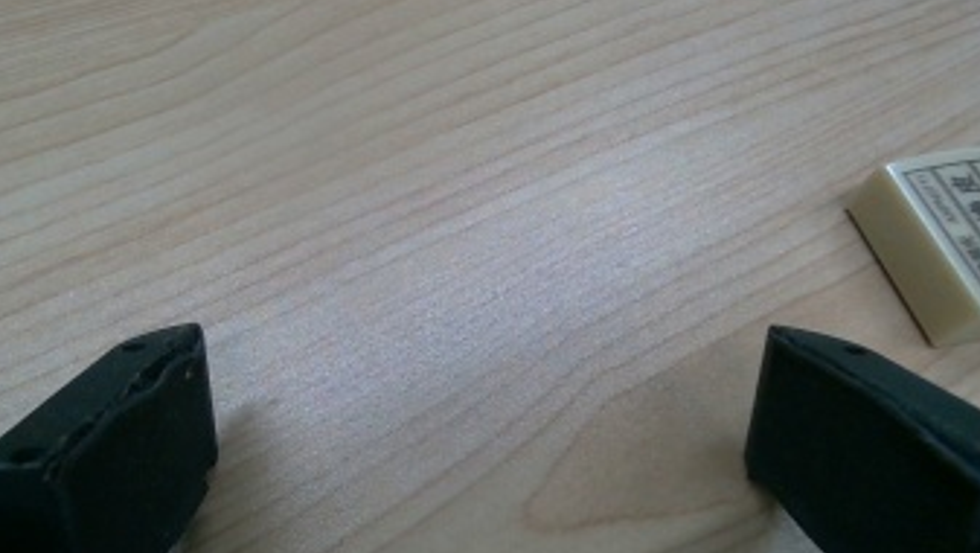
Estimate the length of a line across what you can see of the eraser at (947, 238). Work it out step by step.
Real size ≈ 3.3 cm
Opposite edges: (931, 157), (967, 339)
Size in pixels = √((967 − 931)² + (339 − 157)²) = 186 px
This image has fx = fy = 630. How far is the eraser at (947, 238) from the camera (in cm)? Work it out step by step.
Depth = focal length × real size / size in pixels = 630 × 3.3 / 186 = 11.2 cm
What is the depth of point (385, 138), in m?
0.132
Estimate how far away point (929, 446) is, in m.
0.060
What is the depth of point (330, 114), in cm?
13.5
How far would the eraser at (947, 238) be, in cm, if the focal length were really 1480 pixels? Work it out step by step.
Depth = focal length × real size / size in pixels = 1480 × 3.3 / 186 = 26.3 cm
